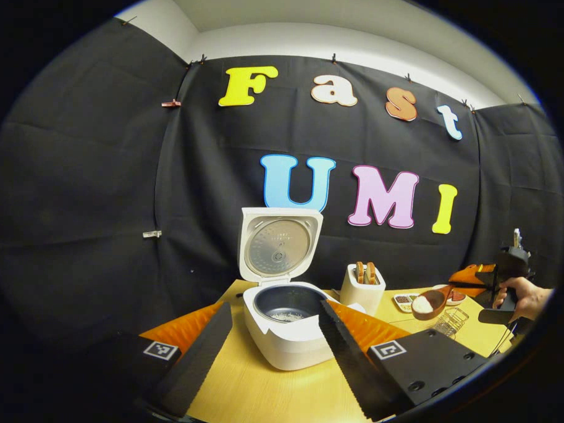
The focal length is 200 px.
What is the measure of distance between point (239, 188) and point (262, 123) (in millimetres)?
365

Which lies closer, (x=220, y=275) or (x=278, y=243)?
(x=278, y=243)

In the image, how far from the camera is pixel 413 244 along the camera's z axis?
795mm

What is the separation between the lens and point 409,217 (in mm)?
804

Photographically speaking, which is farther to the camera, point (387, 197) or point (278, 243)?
point (387, 197)

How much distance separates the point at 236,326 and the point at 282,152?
799 millimetres

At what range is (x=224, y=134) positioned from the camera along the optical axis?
0.849m

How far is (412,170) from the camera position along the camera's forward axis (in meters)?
0.803

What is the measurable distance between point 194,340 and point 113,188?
0.802 metres

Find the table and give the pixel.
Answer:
(258, 396)

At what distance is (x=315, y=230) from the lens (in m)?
0.581

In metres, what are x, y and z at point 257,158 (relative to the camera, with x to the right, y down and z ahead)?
(-0.109, -0.272, 0.856)

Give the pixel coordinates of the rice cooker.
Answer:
(286, 322)

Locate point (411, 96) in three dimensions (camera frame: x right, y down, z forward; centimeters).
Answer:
(77.3, -76.6, 78.1)

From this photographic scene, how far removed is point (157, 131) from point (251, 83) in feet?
1.816

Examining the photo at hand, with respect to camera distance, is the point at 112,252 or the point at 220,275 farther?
the point at 220,275

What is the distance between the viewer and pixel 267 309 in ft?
1.758

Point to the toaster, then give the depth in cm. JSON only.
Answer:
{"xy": [362, 288], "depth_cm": 57.3}

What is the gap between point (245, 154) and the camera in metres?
0.856

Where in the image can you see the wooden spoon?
[429, 302]

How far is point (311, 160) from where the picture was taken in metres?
0.844
